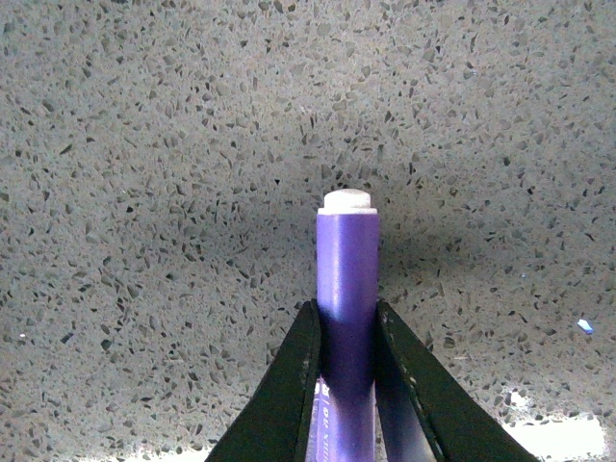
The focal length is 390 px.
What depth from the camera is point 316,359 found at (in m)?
0.078

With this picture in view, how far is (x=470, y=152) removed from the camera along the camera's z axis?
10.6 cm

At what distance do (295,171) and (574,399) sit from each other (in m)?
0.105

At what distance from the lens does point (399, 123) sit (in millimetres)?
105

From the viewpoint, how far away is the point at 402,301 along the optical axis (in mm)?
108

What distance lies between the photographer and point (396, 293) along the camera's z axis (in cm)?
10.8

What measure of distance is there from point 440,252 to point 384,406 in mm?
46

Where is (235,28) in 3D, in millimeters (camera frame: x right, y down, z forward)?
(-20, -57, 104)

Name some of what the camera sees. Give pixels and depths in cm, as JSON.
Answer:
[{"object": "purple pen", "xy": [346, 289], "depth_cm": 8.9}]

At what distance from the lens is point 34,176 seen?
105mm

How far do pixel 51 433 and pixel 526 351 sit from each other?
0.457ft

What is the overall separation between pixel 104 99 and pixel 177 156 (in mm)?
25

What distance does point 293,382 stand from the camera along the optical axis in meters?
0.069

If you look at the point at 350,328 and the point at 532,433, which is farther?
the point at 532,433

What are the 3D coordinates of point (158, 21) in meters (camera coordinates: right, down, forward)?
(-0.041, -0.059, 0.104)

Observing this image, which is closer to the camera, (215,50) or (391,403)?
(391,403)

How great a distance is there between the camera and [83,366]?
0.109 meters
